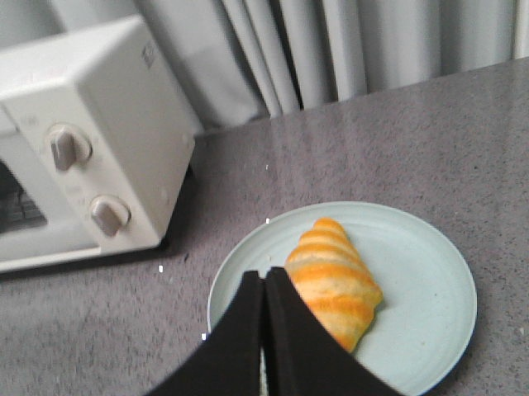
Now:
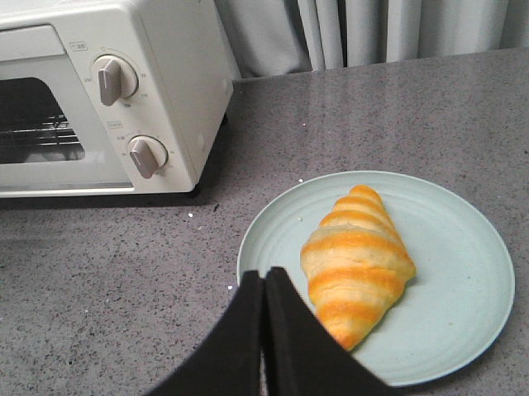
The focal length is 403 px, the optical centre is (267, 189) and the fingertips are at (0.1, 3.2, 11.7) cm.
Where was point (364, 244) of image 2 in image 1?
[328, 274]
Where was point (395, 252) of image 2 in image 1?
[358, 278]
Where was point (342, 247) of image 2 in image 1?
[307, 280]
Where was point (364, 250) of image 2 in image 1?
[329, 280]
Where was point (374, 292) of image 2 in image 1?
[342, 321]
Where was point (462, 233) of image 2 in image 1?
[424, 252]
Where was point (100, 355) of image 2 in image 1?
out of view
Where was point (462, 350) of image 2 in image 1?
[436, 368]
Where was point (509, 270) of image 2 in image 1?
[470, 282]
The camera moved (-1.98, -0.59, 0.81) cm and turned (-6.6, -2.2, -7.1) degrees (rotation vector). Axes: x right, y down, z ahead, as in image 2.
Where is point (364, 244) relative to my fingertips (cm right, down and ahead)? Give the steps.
In image 1: (328, 274)
Lens distortion: small
Without the rotation = (328, 274) rotated by (6.6, 2.2, 7.1) degrees = (335, 235)
Parallax in x = 335 - 364 = -29 px
Pixels from centre = 335 - 267 = 68 px
Depth = (focal length * move right - pixels from centre * move ahead) / parallax = (403 * (-1.98) - 68 * 0.81) / (-29) = (-797.94 - 55.08) / (-29) = -853.02 / (-29) = 29.4 cm
Right of the camera = (x - centre x) * depth / focal length = (364 - 267) * 29.4 / 403 = 7.1 cm
Down from the camera = (y - centre y) * depth / focal length = (244 - 189) * 29.4 / 403 = 4.0 cm
Offset = (right, down, depth) - fingertips = (7.1, 4.0, 29.4) - (0.1, 3.2, 11.7) = (7.0, 0.8, 17.7) cm
Would closing now pinch that exact spot? no
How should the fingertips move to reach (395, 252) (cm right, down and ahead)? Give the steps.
In image 1: (358, 278)
Lens distortion: small
Without the rotation = (358, 278) rotated by (6.6, 2.2, 7.1) degrees = (364, 242)
Parallax in x = 364 - 395 = -31 px
Pixels from centre = 364 - 267 = 97 px
Depth = (focal length * move right - pixels from centre * move ahead) / parallax = (403 * (-1.98) - 97 * 0.81) / (-31) = (-797.94 - 78.57) / (-31) = -876.51 / (-31) = 28.3 cm
Right of the camera = (x - centre x) * depth / focal length = (395 - 267) * 28.3 / 403 = 9.0 cm
Down from the camera = (y - centre y) * depth / focal length = (252 - 189) * 28.3 / 403 = 4.4 cm
Offset = (right, down, depth) - fingertips = (9.0, 4.4, 28.3) - (0.1, 3.2, 11.7) = (8.9, 1.2, 16.6) cm
Would closing now pinch that exact spot? no
